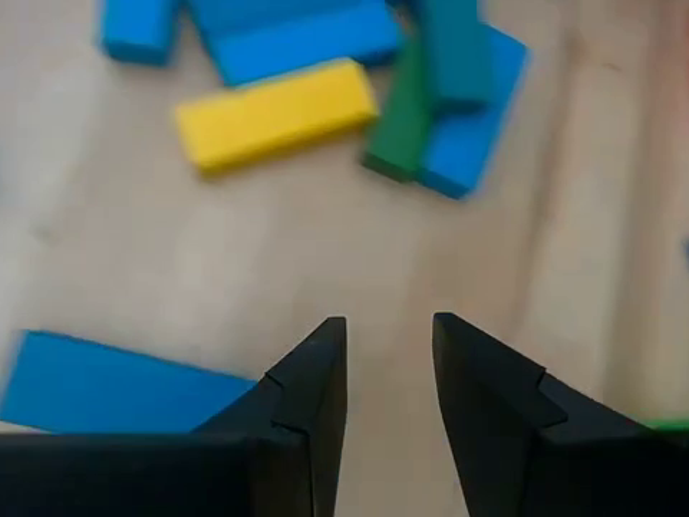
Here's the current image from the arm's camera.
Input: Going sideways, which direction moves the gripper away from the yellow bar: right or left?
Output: Right.
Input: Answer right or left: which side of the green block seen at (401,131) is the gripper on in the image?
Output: Left.
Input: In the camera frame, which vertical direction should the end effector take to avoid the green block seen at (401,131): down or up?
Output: Down.
